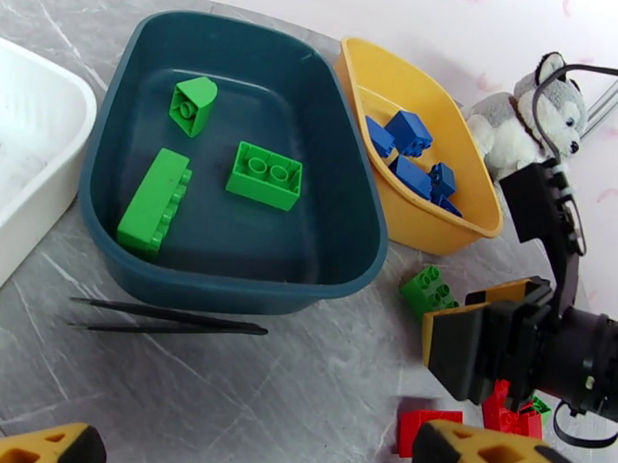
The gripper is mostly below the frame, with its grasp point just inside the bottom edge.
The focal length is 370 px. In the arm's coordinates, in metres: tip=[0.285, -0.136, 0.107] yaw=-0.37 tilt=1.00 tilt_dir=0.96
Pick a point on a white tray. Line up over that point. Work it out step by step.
White tray: pixel (9, 118)
Going straight down, the gripper lands at: (197, 443)
Gap right in the picture ~ -0.171 m
Gap up in the picture ~ 0.198 m
Picture right, in the arm's axes = (cos(yaw), sin(yaw)) = (cos(-0.37), sin(-0.37)) = (0.932, -0.362)
Picture up, in the arm's axes = (-sin(yaw), cos(yaw)) = (0.362, 0.932)
Move = gap right * picture right + gap up * picture up = -0.171 * (0.932, -0.362) + 0.198 * (0.362, 0.932) = (-0.088, 0.246) m
Target = tip + move = (0.285, -0.136) + (-0.088, 0.246) = (0.197, 0.110) m
Length of the move = sqrt((-0.088)**2 + 0.246**2) = 0.261 m
Already lined up (within 0.02 m)? 0.261 >= 0.02, so no
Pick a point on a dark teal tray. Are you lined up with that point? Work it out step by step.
Dark teal tray: pixel (235, 255)
Going straight down, the gripper lands at: (197, 443)
Gap right in the picture ~ 0.018 m
Gap up in the picture ~ 0.115 m
Picture right, in the arm's axes = (cos(yaw), sin(yaw)) = (cos(-0.37), sin(-0.37)) = (0.932, -0.362)
Picture up, in the arm's axes = (-sin(yaw), cos(yaw)) = (0.362, 0.932)
Move = gap right * picture right + gap up * picture up = 0.018 * (0.932, -0.362) + 0.115 * (0.362, 0.932) = (0.058, 0.101) m
Target = tip + move = (0.285, -0.136) + (0.058, 0.101) = (0.343, -0.035) m
Length of the move = sqrt(0.058**2 + 0.101**2) = 0.116 m
Lined up (within 0.02 m)? 0.116 >= 0.02, so no
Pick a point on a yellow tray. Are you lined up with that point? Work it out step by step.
Yellow tray: pixel (383, 85)
Going straight down, the gripper lands at: (197, 443)
Gap right in the picture ~ 0.184 m
Gap up in the picture ~ 0.372 m
Picture right, in the arm's axes = (cos(yaw), sin(yaw)) = (cos(-0.37), sin(-0.37)) = (0.932, -0.362)
Picture up, in the arm's axes = (-sin(yaw), cos(yaw)) = (0.362, 0.932)
Move = gap right * picture right + gap up * picture up = 0.184 * (0.932, -0.362) + 0.372 * (0.362, 0.932) = (0.306, 0.280) m
Target = tip + move = (0.285, -0.136) + (0.306, 0.280) = (0.591, 0.144) m
Length of the move = sqrt(0.306**2 + 0.280**2) = 0.415 m
Lined up (within 0.02 m)? 0.415 >= 0.02, so no
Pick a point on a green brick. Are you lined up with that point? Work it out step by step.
Green brick: pixel (265, 176)
Going straight down, the gripper lands at: (197, 443)
Gap right in the picture ~ 0.032 m
Gap up in the picture ~ 0.170 m
Picture right, in the arm's axes = (cos(yaw), sin(yaw)) = (cos(-0.37), sin(-0.37)) = (0.932, -0.362)
Picture up, in the arm's axes = (-sin(yaw), cos(yaw)) = (0.362, 0.932)
Move = gap right * picture right + gap up * picture up = 0.032 * (0.932, -0.362) + 0.170 * (0.362, 0.932) = (0.091, 0.147) m
Target = tip + move = (0.285, -0.136) + (0.091, 0.147) = (0.376, 0.011) m
Length of the move = sqrt(0.091**2 + 0.147**2) = 0.173 m
Lined up (within 0.02 m)? 0.173 >= 0.02, so no
